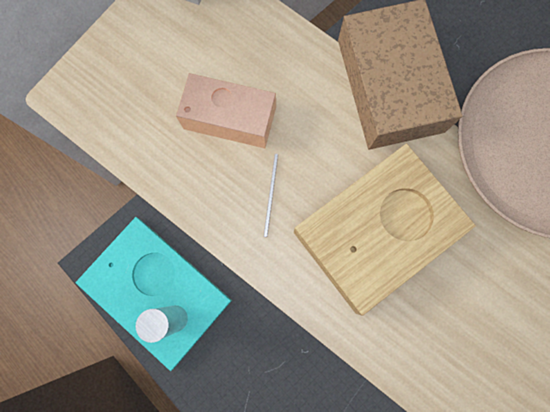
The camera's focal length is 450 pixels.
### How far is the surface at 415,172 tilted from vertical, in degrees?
90

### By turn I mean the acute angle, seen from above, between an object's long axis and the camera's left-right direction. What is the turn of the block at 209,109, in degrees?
14

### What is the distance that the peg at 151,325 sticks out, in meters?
0.067

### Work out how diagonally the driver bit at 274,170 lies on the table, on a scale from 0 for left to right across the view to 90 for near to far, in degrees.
83

